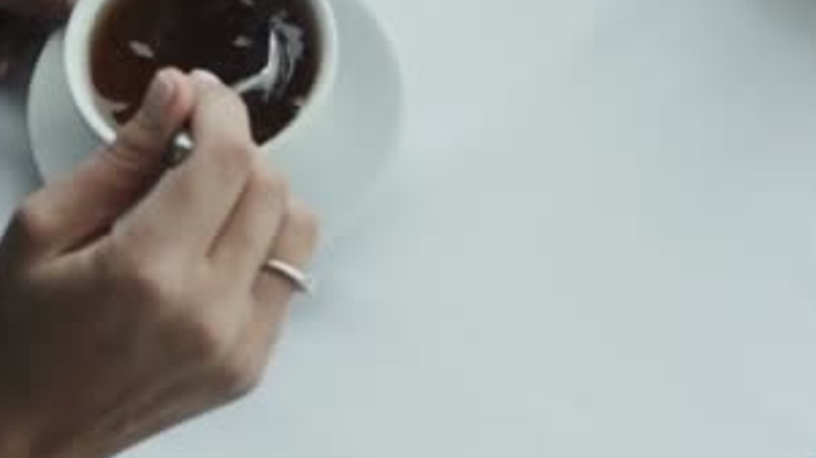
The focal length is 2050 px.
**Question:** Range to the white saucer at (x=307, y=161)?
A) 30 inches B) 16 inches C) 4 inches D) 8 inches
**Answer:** A

